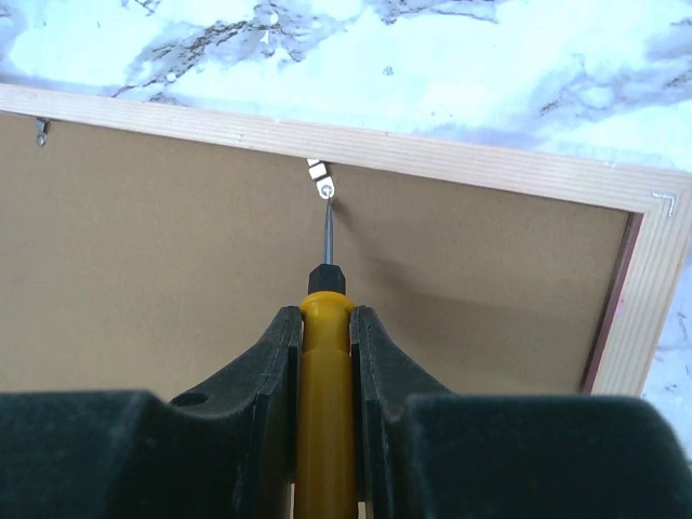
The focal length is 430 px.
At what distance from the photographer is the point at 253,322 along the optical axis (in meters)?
0.214

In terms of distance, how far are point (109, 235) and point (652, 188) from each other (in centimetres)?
26.1

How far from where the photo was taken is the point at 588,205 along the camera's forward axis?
0.158 metres

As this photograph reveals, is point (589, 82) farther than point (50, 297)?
No

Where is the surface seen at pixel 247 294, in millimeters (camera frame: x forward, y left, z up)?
(213, 51, -16)

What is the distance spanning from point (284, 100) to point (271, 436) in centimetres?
17.4

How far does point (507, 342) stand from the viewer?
17.3cm

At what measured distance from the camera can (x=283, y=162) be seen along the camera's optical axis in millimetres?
199

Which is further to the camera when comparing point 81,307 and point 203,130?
point 81,307

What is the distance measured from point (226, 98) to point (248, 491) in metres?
0.200

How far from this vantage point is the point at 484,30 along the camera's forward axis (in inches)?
6.71

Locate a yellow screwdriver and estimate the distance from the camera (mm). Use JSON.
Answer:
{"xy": [323, 389], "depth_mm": 106}

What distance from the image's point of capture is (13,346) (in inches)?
11.14

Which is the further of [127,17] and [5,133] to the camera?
[5,133]

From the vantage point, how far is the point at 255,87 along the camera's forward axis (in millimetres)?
209

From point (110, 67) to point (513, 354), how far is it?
10.24 inches

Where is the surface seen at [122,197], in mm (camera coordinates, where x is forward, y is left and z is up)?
(234, 126, 36)

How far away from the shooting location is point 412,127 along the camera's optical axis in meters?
0.185
